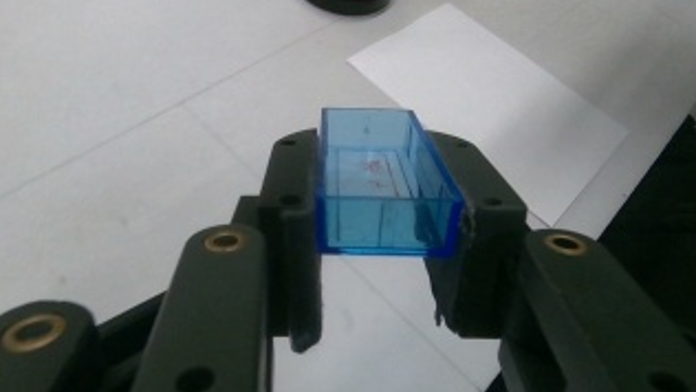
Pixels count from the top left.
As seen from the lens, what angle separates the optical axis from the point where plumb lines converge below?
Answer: 35°
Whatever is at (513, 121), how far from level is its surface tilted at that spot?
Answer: 0°
